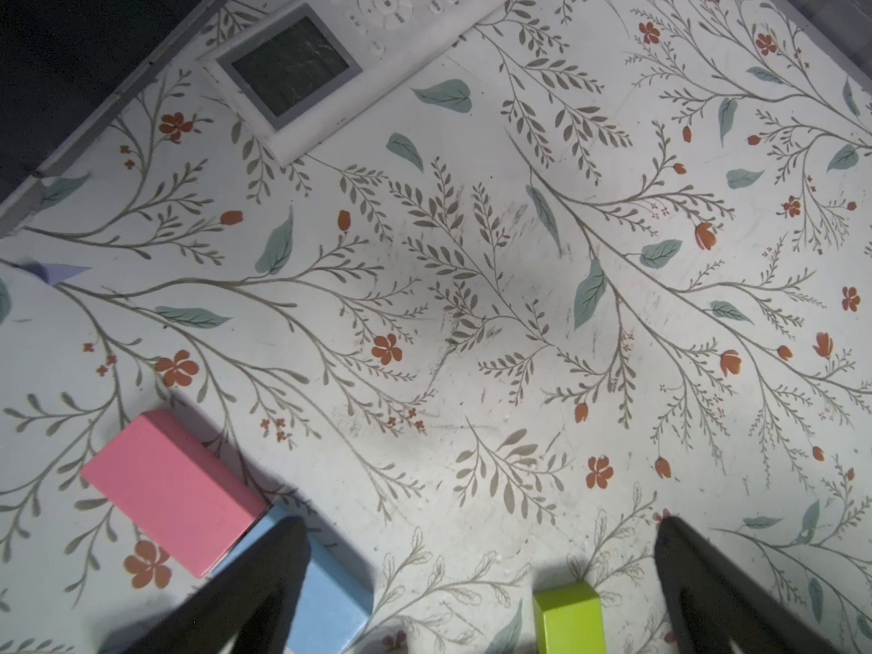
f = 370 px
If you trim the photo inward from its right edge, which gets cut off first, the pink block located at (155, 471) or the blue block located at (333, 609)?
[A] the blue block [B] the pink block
[A] the blue block
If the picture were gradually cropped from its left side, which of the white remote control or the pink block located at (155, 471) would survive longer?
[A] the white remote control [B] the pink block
[A] the white remote control
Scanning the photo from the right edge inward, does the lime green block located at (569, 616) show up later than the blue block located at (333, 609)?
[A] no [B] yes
[A] no
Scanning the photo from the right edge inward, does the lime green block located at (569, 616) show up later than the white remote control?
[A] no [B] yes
[A] no
